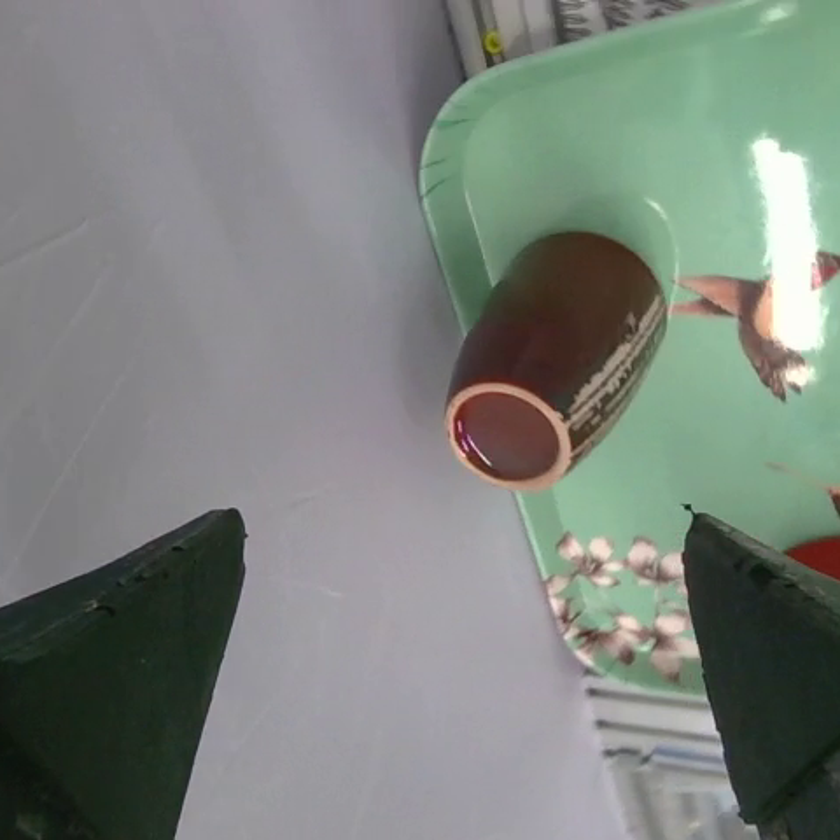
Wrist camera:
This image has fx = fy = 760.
Measured against the green tray at column 741, row 135, the mug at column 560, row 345 falls to the left in the image.
Along the image's vertical axis, the green tray at column 741, row 135 is displaced from the mug in this direction: up.
